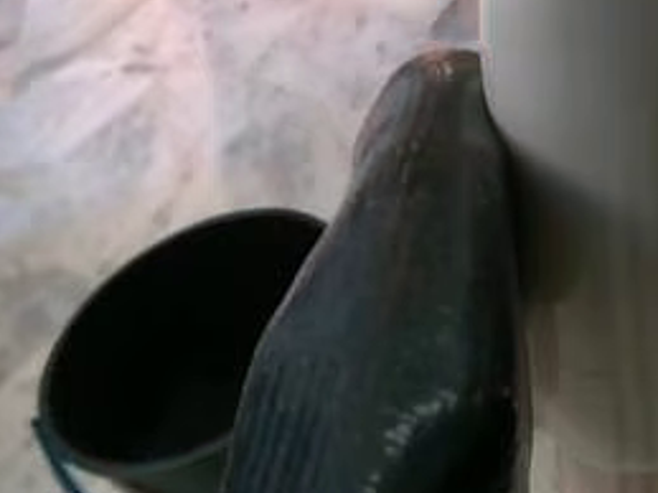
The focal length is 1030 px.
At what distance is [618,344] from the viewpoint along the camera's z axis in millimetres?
90

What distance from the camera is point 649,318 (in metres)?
0.087

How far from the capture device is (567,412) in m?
0.099

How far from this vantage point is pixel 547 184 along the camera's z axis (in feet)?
0.256

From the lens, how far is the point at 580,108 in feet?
0.238

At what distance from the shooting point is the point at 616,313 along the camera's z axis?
8.6 cm

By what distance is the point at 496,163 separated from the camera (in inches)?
2.91

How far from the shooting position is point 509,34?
73 mm

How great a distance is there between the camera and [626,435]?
0.103 meters
